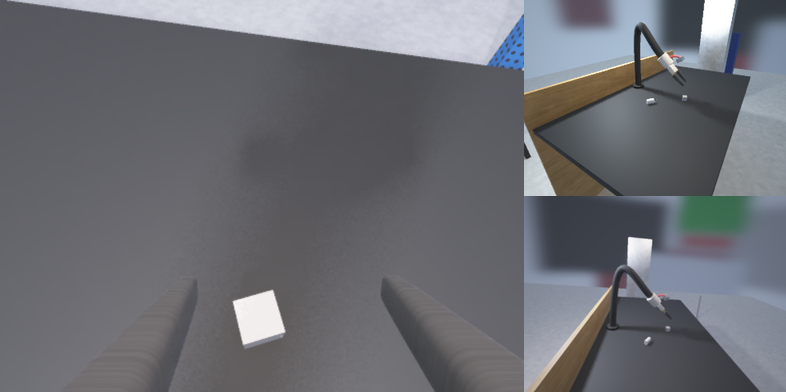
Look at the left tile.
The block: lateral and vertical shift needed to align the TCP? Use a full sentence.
For a straight-on approach to the block, shift the end effector 1.3 centimeters left and 6.2 centimeters down.

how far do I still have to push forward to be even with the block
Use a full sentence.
The block lies ahead of the gripper tips, along the gripper axis, by 6.7 centimeters.

